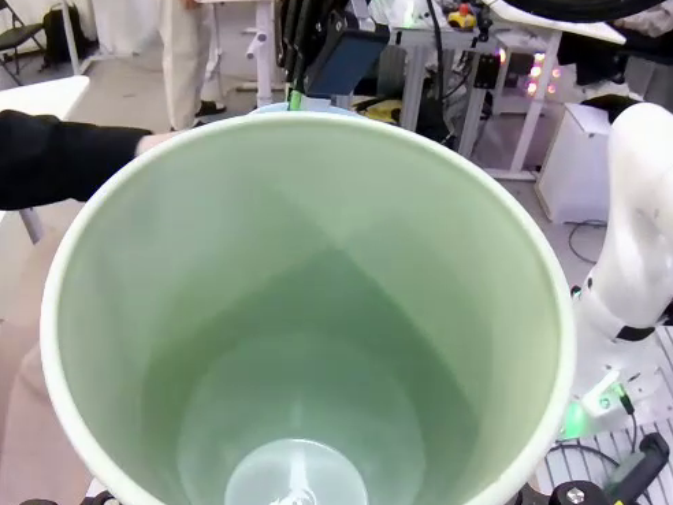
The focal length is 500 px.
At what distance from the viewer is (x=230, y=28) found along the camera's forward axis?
3.318 m

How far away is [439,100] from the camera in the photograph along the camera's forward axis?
6.365 ft

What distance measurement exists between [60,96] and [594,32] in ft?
6.152

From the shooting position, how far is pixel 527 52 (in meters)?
2.471

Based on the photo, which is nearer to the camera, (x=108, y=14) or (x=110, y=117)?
(x=110, y=117)

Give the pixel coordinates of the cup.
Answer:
[308,341]

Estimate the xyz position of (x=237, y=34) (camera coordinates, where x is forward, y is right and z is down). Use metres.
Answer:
(3.262, -0.699, -1.552)

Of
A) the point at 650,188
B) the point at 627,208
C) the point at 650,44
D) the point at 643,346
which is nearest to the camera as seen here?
the point at 650,188

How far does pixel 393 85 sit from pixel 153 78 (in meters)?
1.534

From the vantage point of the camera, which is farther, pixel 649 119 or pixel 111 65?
pixel 111 65

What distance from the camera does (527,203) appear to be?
2172 mm

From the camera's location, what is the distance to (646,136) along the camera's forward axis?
46.0 centimetres

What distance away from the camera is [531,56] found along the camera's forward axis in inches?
101.26

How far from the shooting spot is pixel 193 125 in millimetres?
2344

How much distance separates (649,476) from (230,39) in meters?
3.408

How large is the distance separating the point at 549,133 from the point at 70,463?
269.3 cm

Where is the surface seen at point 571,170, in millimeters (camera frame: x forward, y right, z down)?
(1888, 969, -351)

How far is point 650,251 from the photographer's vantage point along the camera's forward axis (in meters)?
0.491
